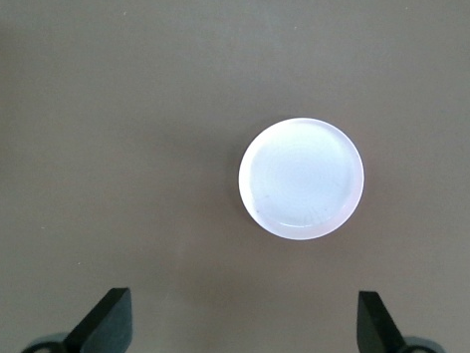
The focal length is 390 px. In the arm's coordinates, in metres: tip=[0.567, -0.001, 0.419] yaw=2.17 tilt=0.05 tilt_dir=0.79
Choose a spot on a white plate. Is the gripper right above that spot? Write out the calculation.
White plate: at (301, 168)
Going straight down, the gripper lands at: (260, 153)
Gap right in the picture ≈ 0.060 m
Gap up in the picture ≈ -0.023 m
Picture right, in the arm's axes = (cos(yaw), sin(yaw)) = (cos(2.17), sin(2.17)) = (-0.564, 0.826)
Picture up, in the arm's axes = (-sin(yaw), cos(yaw)) = (-0.826, -0.564)
Move = gap right × picture right + gap up × picture up = 0.060 × (-0.564, 0.826) + (-0.023) × (-0.826, -0.564) = (-0.015, 0.063) m
New position = tip + move = (0.567, -0.001) + (-0.015, 0.063) = (0.552, 0.062) m
Length of the move = √((-0.015)² + 0.063²) = 0.065 m
Lined up (within 0.02 m)? 0.065 ≥ 0.02, so no
